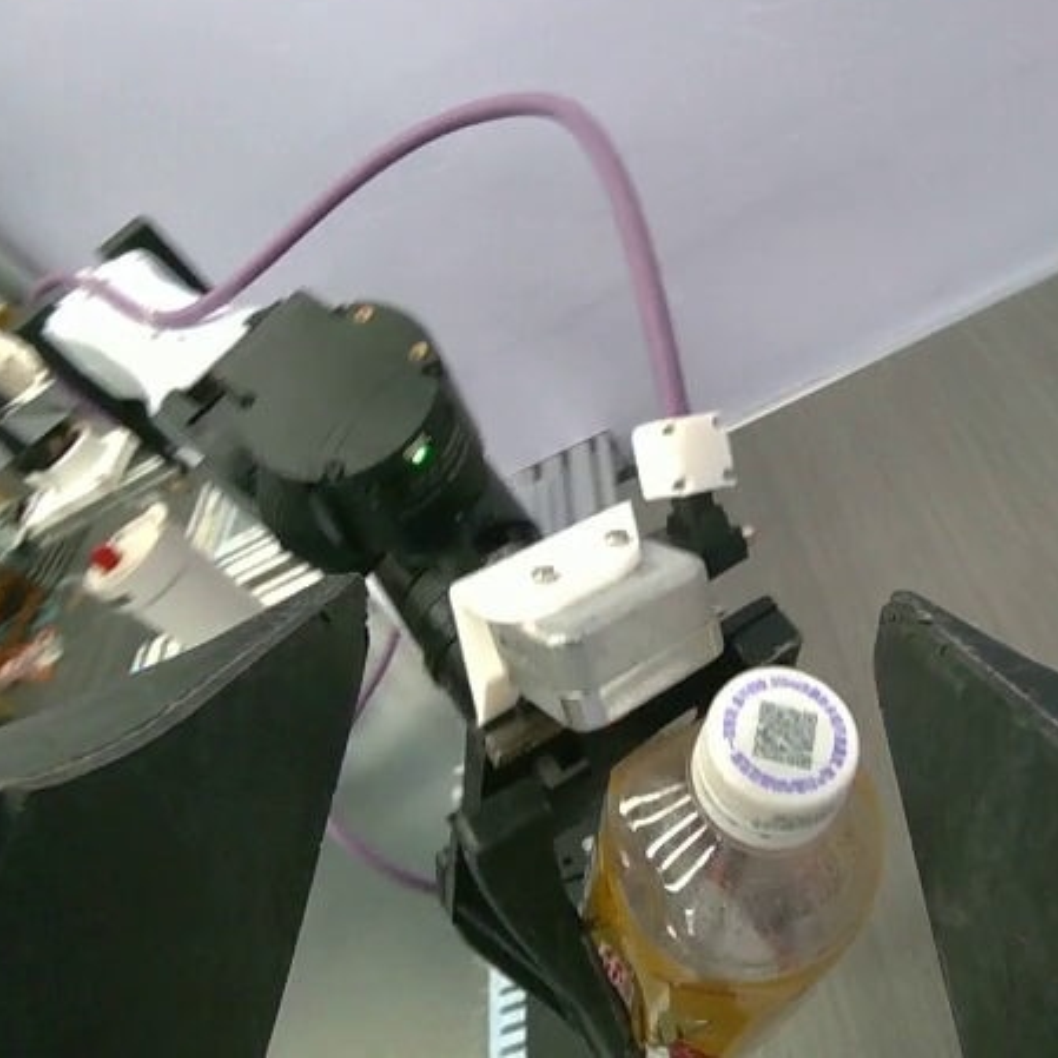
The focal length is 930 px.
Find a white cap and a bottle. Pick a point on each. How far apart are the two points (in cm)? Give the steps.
White cap: at (778, 738), depth: about 17.3 cm
Bottle: at (736, 856), depth: about 18.4 cm
Offset across the image: about 2.7 cm
Depth offset = 18.4 - 17.3 = 1.1 cm
Distance = sqrt(offset across the image^2 + depth offset^2) = sqrt(2.7^2 + 1.1^2) = 2.9 cm
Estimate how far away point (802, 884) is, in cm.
18.2
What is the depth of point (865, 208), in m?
0.73
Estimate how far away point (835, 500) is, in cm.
66.5
